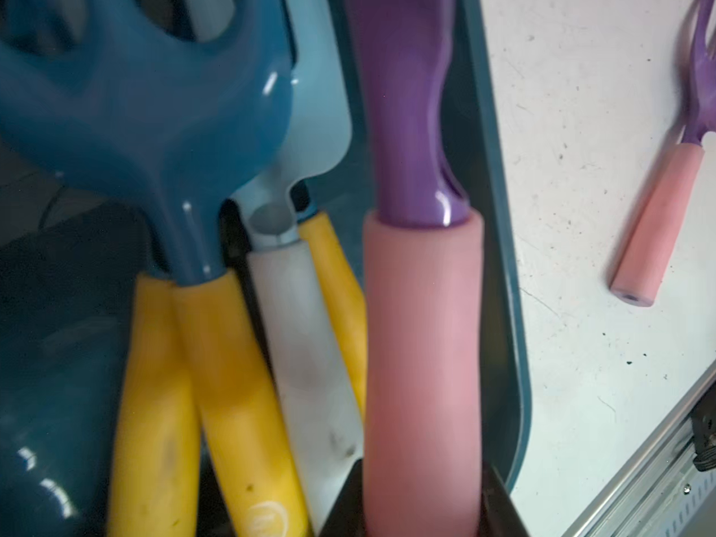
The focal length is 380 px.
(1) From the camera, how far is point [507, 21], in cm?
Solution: 16.5 cm
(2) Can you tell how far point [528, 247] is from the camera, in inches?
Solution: 7.6 in
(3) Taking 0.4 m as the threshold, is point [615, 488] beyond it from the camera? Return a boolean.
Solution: false
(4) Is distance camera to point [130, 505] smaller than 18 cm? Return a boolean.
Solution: true
